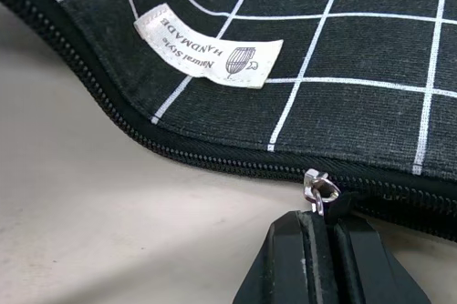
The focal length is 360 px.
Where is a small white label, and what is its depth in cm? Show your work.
Location: (207, 55)
Edge pixels: (134, 26), (271, 69)
Span in pixels = √((271 − 134)² + (69 − 26)²) = 144 px
Real span ≈ 5.0 cm
Distance from the camera = focal length × real span / span in pixels = 360 × 5.0 / 144 = 12.5 cm
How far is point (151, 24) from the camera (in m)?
0.125
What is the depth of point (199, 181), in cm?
11.2
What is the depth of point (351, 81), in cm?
10.8
